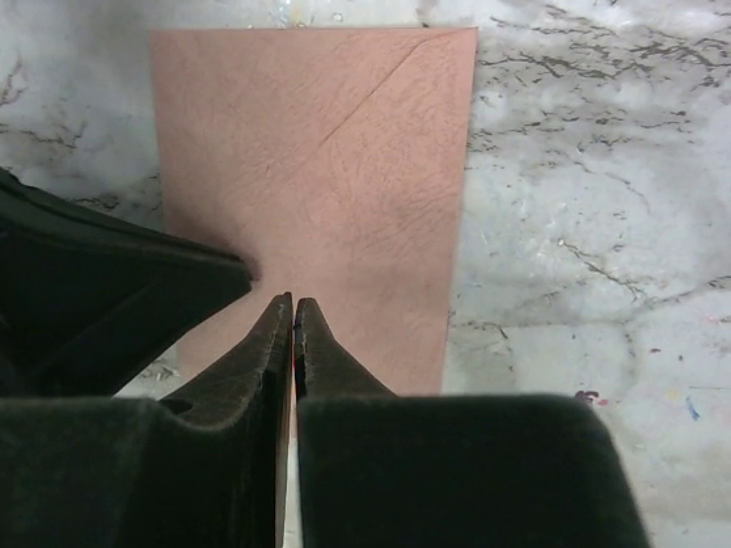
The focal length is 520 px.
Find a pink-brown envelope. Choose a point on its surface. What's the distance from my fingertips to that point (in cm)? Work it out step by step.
Where the fingertips would meet: at (295, 311), depth ~ 14.9 cm
Pink-brown envelope: at (313, 144), depth ~ 17.8 cm
Forward = object depth - fingertip depth = 17.8 - 14.9 = 2.9 cm
Right of the fingertips ~ 0.5 cm
Down from the fingertips ~ -5.4 cm
Straight-line distance = sqrt(forward**2 + right**2 + down**2) = sqrt(2.9**2 + 0.5**2 + (-5.4)**2) = 6.1 cm
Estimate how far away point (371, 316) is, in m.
0.20
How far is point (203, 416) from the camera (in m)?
0.07
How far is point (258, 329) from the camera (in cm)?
11.6
